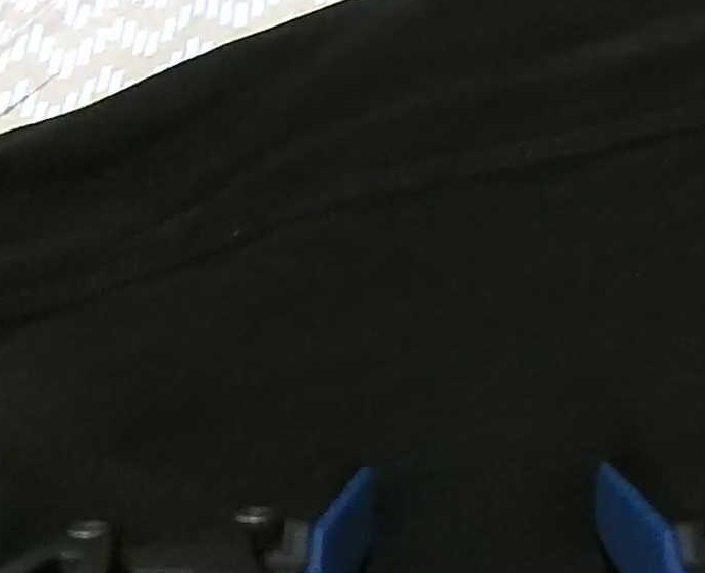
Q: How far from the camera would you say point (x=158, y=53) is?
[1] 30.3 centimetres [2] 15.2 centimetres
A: 1
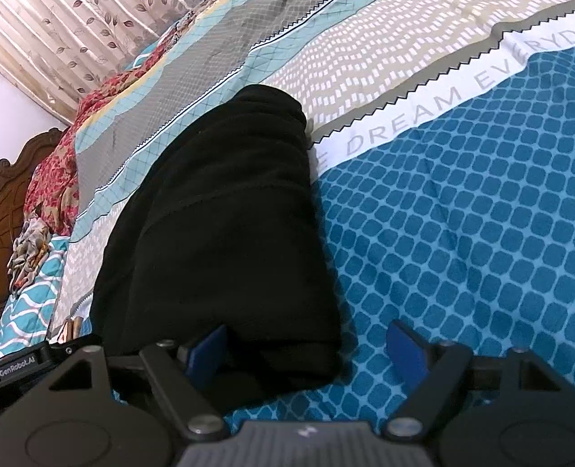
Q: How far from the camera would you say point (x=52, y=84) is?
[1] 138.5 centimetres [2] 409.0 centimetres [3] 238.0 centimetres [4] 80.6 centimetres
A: 4
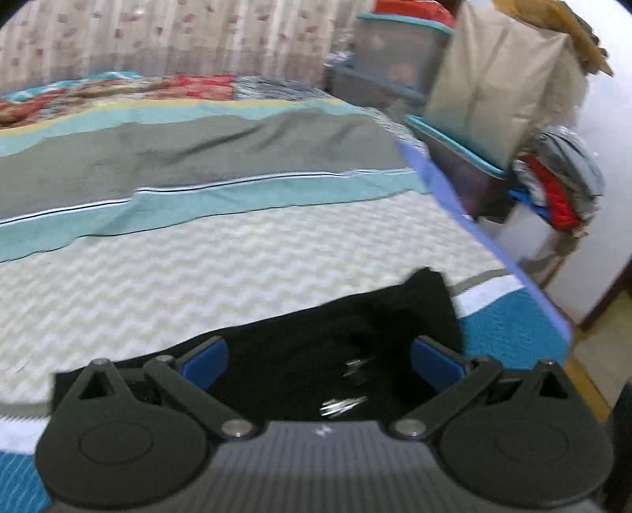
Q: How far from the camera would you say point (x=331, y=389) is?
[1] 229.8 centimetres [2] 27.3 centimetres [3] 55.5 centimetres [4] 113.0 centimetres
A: 2
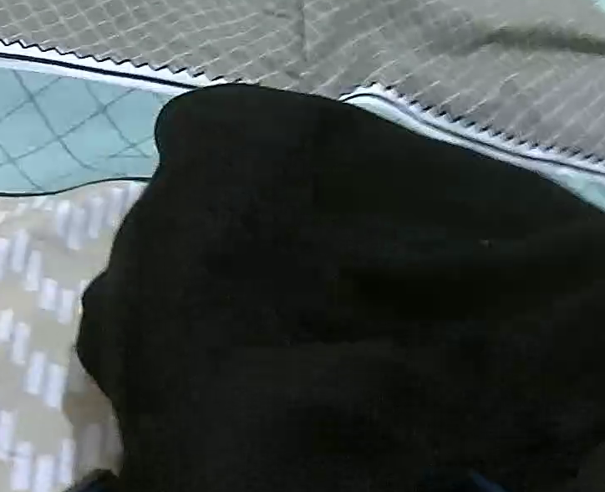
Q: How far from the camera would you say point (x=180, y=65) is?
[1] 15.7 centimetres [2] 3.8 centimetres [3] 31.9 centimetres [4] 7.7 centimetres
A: 3
